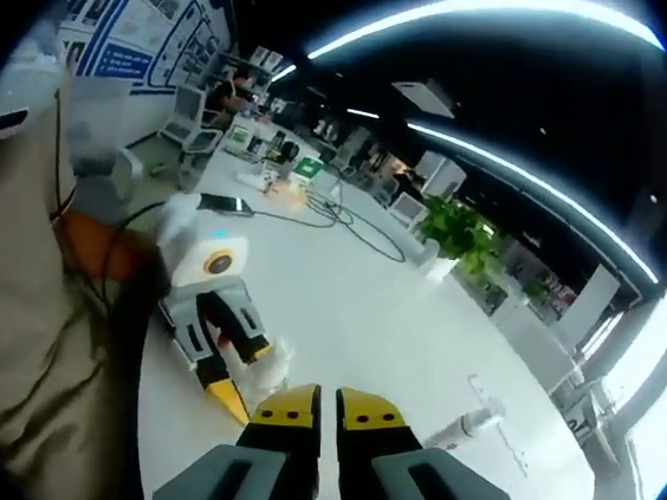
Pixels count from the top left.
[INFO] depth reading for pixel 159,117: 2.43m
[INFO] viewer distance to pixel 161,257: 0.18m
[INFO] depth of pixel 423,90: 3.04m
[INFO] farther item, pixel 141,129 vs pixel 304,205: pixel 141,129
